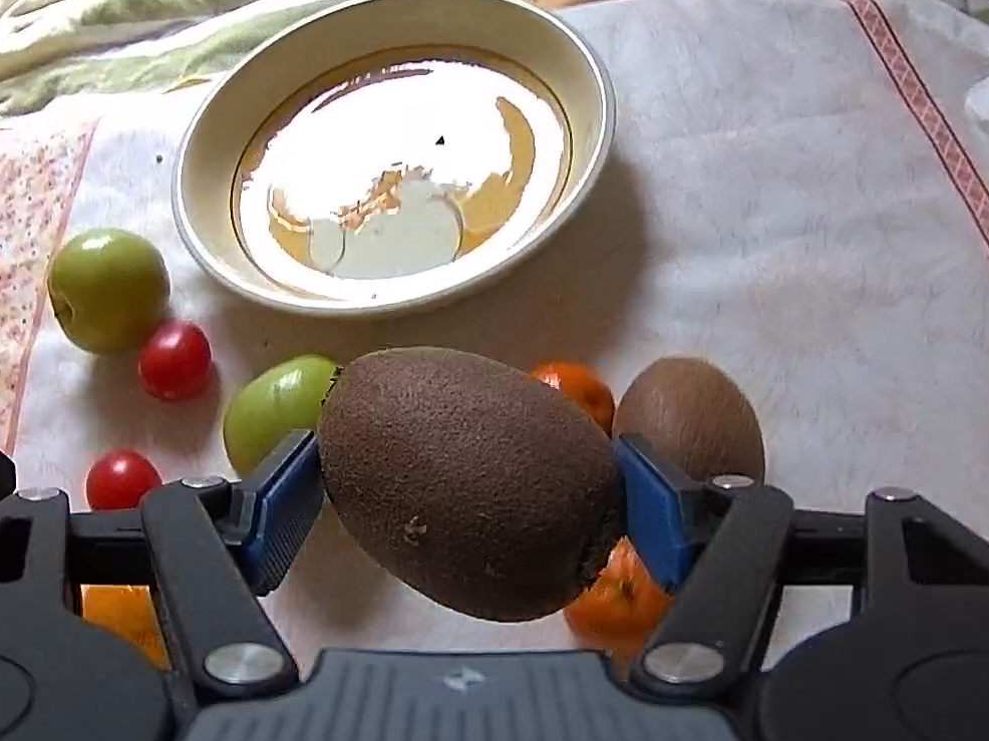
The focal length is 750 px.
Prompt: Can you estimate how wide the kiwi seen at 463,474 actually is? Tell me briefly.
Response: 5.7 cm

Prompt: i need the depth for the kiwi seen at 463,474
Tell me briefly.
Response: Roughly 11.5 cm from the viewpoint.

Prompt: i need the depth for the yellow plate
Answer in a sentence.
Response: It's roughly 34.8 cm from the lens.

